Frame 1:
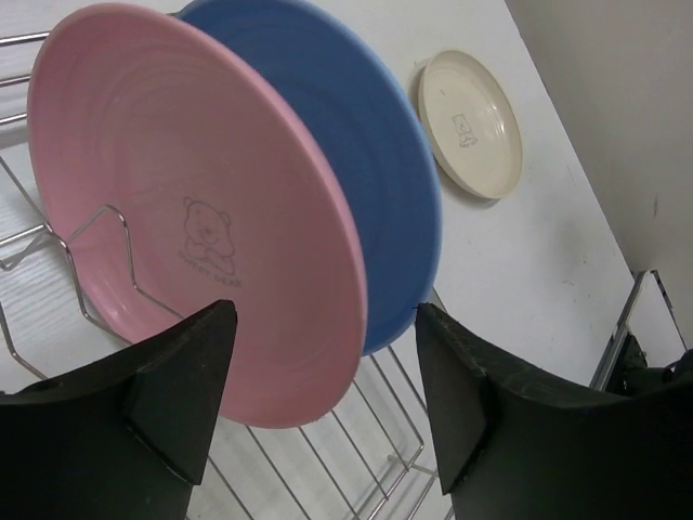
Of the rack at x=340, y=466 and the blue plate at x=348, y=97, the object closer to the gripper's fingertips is the blue plate.
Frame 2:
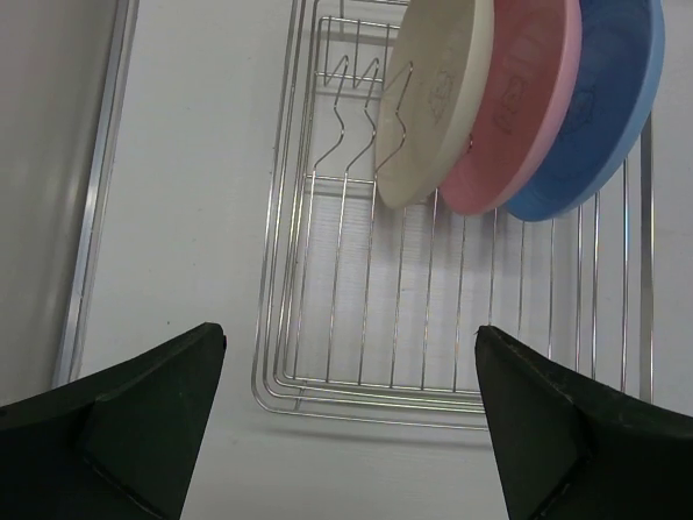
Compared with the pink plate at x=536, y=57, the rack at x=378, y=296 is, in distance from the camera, farther.
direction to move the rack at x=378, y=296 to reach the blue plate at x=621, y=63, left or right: right
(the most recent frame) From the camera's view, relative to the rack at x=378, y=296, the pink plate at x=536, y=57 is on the right.
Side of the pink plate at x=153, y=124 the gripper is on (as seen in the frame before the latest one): right
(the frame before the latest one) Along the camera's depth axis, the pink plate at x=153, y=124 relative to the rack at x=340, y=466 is closer.
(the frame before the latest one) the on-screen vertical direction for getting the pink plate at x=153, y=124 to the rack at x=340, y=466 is down
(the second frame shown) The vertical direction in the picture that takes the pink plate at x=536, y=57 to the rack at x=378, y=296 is down.
